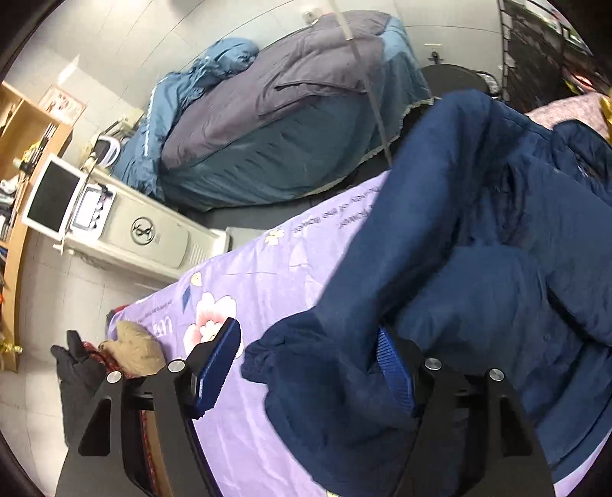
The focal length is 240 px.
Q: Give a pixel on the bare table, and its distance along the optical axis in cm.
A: This photo doesn't show any bare table.
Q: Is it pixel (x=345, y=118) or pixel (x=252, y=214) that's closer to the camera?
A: Pixel (x=345, y=118).
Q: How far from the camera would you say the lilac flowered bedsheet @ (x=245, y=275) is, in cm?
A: 40.5 centimeters.
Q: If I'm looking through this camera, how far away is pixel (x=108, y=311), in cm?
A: 122.1 centimeters.
